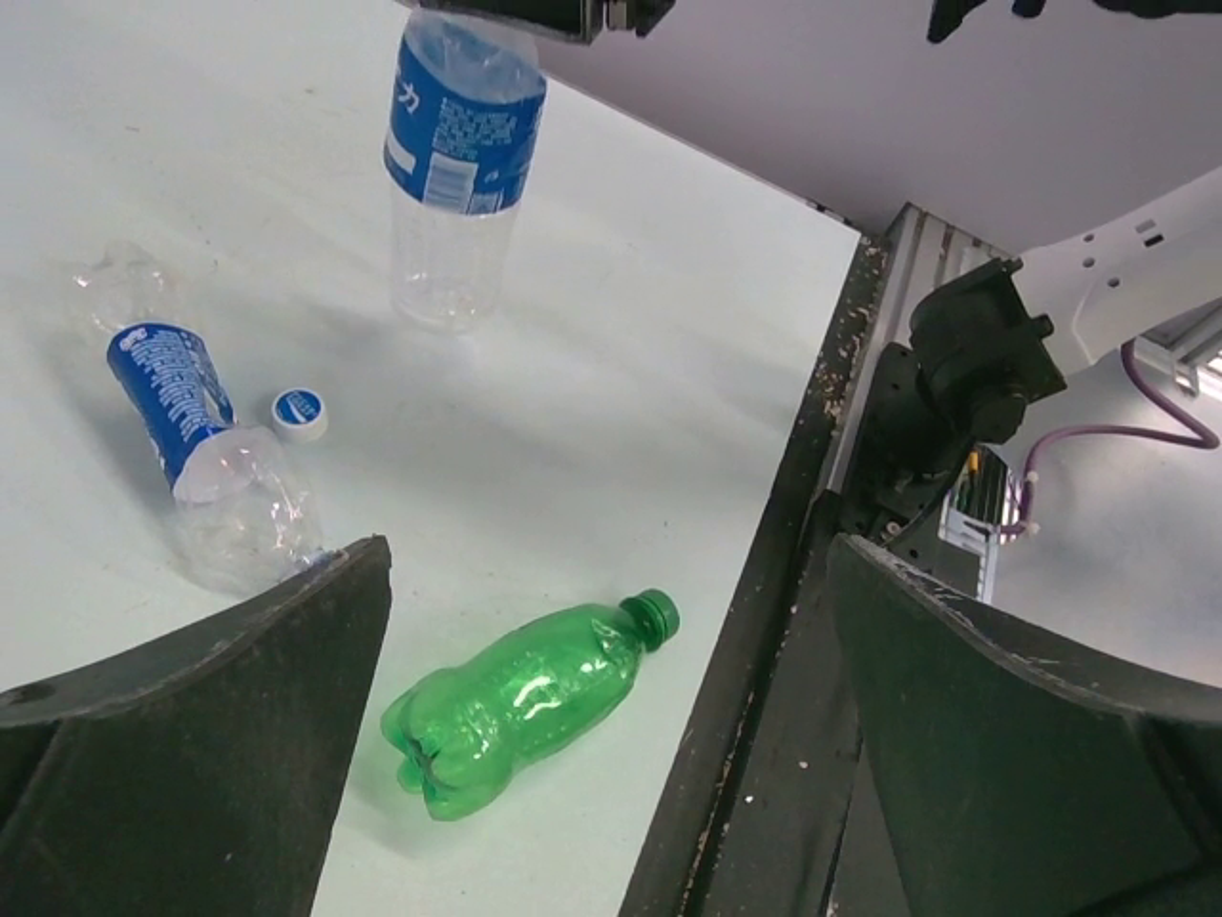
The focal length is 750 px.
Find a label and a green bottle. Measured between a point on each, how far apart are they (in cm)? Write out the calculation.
Label: pixel (163, 367), depth ≈ 36.6 cm
Green bottle: pixel (478, 721), depth ≈ 32.0 cm
Gap across the image ≈ 22.9 cm
Depth gap = 36.6 − 32.0 = 4.6 cm
Distance = √(gap across the image² + depth gap²) = √(22.9² + 4.6²) = 23.4 cm
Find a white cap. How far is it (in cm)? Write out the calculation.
Location: (298, 411)
Edges: (299, 388), (299, 442)
Size in the image = 442 − 388 = 54 px
Physical size ≈ 3.2 cm
Depth = focal length × physical size / size in the image = 750 × 3.2 / 54 = 44.4 cm
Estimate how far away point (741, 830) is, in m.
0.38
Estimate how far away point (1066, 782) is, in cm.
7.0
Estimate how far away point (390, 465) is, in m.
0.44
